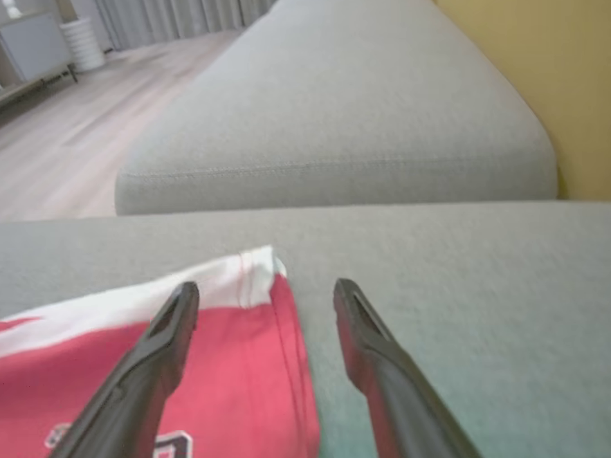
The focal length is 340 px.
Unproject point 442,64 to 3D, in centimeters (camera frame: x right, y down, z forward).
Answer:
(19.1, -23.1, 53.0)

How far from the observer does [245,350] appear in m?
0.149

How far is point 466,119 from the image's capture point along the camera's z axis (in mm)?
406

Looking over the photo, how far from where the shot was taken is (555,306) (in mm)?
172

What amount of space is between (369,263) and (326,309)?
0.045 m

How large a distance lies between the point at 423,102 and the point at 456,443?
43.5 cm

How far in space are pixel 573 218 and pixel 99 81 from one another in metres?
2.931

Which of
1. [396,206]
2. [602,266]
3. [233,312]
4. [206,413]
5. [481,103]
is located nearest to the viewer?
[206,413]

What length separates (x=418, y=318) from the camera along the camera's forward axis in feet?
0.553

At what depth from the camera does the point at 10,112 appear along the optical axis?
2163 millimetres

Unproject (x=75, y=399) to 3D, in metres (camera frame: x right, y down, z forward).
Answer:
(-0.095, 0.071, 0.124)

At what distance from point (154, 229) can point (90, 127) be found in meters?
1.772

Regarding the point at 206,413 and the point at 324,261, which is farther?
the point at 324,261

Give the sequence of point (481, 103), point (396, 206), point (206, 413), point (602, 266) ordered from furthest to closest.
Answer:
point (481, 103) → point (396, 206) → point (602, 266) → point (206, 413)

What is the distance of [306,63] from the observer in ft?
1.868

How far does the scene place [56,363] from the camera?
0.412 ft

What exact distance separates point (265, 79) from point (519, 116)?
341mm

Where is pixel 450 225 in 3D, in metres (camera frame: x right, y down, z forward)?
(0.094, -0.002, 0.238)

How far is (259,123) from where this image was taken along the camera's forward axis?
444mm

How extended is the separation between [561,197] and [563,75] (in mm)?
138

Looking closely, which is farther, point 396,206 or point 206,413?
point 396,206

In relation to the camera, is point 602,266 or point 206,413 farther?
point 602,266

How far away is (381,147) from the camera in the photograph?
1.278 ft
